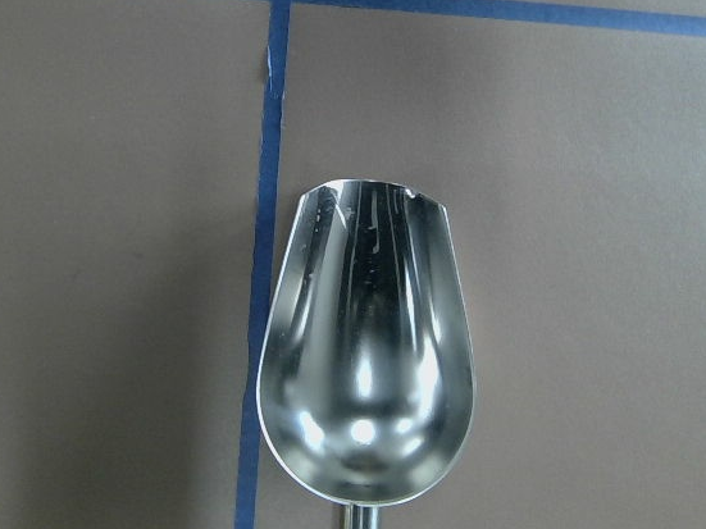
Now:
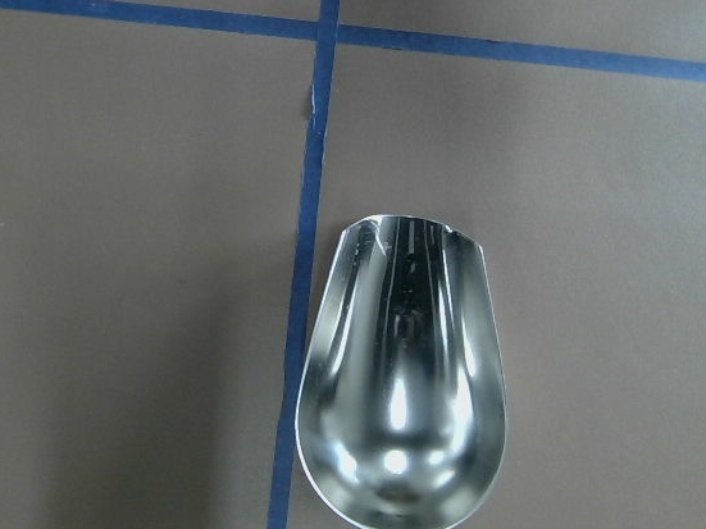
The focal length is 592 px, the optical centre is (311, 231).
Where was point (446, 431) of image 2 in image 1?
[414, 398]
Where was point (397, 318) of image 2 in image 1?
[362, 285]
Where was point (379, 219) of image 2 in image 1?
[341, 184]
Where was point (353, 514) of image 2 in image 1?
[319, 485]
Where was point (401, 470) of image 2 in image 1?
[369, 440]
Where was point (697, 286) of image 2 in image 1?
[668, 243]
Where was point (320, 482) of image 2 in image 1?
[285, 454]
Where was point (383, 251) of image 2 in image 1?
[345, 217]
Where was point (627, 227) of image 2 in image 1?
[595, 185]
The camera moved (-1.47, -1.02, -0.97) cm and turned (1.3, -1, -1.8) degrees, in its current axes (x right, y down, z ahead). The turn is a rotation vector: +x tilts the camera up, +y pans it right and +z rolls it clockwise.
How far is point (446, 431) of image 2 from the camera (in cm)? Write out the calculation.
Match in image 1: (414, 398)
Lens distortion: small
With the camera's turn undone = (414, 398) rotated by (-1.3, 1, 1.8) degrees = (420, 417)
Disparity in x = 420 - 446 = -26 px
Pixels from centre = 420 - 311 = 109 px
Depth = (focal length × move right - pixels from centre × move ahead) / disparity = (592 × (-1.47) - 109 × (-0.97)) / (-26) = (-870.24 - (-105.73)) / (-26) = -764.51 / (-26) = 29.4 cm
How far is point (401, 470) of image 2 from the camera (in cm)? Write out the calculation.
Match in image 1: (369, 440)
Lens distortion: small
With the camera's turn undone = (369, 440) rotated by (-1.3, 1, 1.8) degrees = (373, 458)
Disparity in x = 373 - 401 = -28 px
Pixels from centre = 373 - 311 = 62 px
Depth = (focal length × move right - pixels from centre × move ahead) / disparity = (592 × (-1.47) - 62 × (-0.97)) / (-28) = (-870.24 - (-60.14)) / (-28) = -810.1 / (-28) = 28.9 cm
